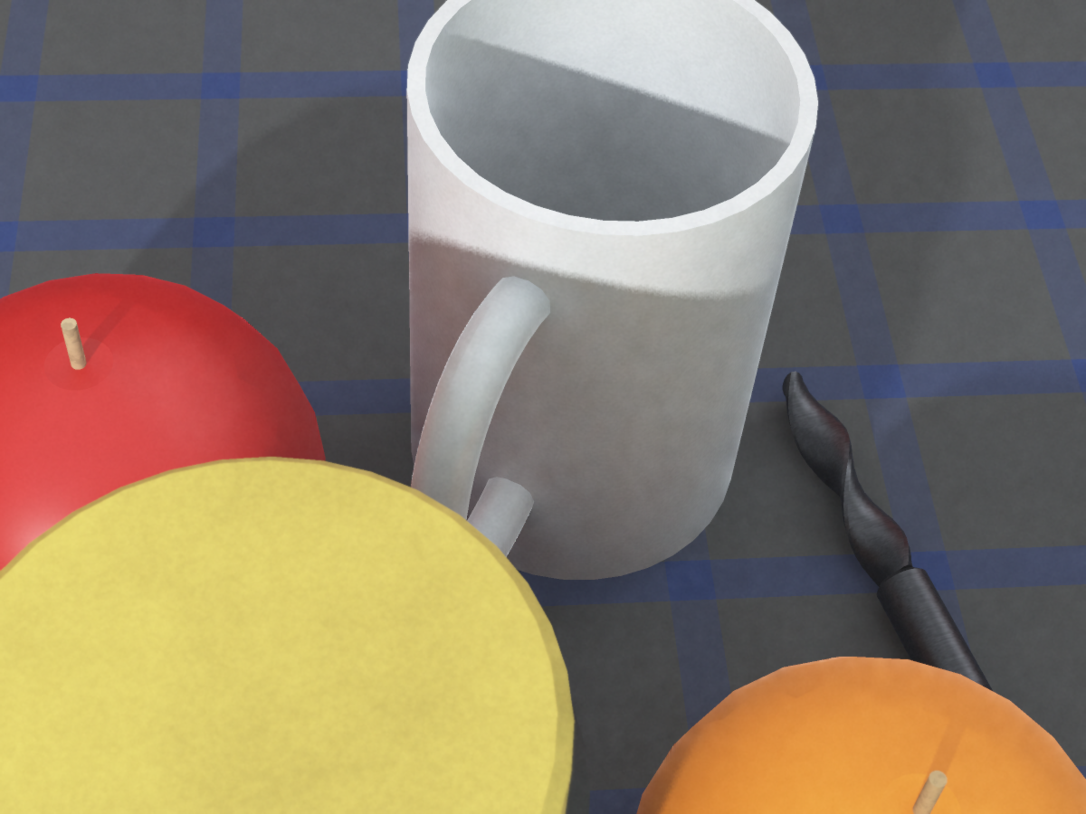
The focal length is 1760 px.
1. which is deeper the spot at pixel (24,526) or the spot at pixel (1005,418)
the spot at pixel (1005,418)
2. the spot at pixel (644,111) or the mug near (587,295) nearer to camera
the mug near (587,295)
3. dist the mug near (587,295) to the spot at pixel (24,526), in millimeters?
97 millimeters
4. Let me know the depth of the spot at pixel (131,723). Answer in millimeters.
194 millimeters
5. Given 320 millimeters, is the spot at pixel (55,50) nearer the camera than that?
no
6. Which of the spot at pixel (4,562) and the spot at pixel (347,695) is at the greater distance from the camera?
the spot at pixel (4,562)
